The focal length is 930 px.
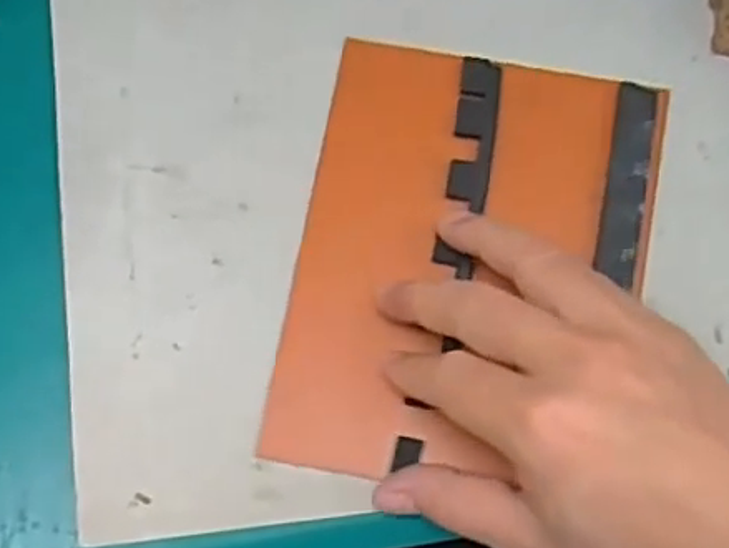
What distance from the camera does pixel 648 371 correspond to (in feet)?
0.89

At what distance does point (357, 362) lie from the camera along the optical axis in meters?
0.35

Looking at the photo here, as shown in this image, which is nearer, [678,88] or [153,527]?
[153,527]

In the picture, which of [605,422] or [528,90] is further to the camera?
[528,90]

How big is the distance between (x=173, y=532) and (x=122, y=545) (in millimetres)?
19

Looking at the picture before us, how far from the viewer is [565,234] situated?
35.6cm

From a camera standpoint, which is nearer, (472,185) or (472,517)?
(472,517)

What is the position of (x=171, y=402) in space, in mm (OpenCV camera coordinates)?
(-72, 49, 350)

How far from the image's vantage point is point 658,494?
25.9 cm

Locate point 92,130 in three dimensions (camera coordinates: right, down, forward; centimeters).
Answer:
(-10.7, -5.6, 38.1)

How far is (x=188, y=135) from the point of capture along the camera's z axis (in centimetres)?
38.1

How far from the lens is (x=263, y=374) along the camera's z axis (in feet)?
1.15

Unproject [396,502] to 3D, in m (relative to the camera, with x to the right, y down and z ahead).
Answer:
(0.011, 0.080, 0.320)

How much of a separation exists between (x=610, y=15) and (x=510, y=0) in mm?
41

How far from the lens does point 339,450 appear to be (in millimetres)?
337

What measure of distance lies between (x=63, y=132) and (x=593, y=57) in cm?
21.3

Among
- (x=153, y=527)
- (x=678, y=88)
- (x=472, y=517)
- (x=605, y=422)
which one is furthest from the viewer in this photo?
(x=678, y=88)

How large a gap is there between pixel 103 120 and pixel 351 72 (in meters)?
0.10

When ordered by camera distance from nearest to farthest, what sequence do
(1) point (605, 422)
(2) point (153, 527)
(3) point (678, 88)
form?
(1) point (605, 422) < (2) point (153, 527) < (3) point (678, 88)

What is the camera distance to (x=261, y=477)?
33.8cm

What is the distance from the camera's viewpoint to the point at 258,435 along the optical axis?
1.127ft

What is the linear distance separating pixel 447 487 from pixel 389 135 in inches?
5.60

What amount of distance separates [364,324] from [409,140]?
7.7 centimetres
